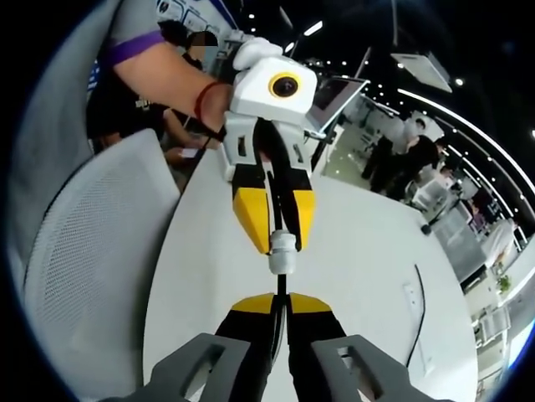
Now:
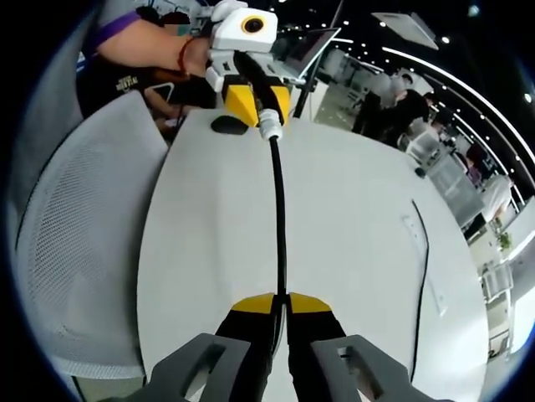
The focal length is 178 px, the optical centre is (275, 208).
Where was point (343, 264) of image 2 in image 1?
hidden
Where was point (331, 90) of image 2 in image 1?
[345, 132]
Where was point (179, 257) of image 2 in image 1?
[185, 319]
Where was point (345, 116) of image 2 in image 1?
[357, 159]
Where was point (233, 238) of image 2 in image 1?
hidden
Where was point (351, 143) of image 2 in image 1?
[362, 202]
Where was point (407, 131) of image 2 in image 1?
[416, 177]
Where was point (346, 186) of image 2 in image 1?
[353, 254]
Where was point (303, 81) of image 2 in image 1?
[323, 135]
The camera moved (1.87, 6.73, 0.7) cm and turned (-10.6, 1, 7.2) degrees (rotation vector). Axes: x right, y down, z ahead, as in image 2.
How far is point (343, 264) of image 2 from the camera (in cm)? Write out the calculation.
Match in image 1: hidden, so can't triangulate
Depth ≈ 26.9 cm
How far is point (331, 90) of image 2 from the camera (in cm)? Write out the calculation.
Match in image 1: (345, 132)
Lens distortion: too large to triangulate
Depth ≈ 394.6 cm
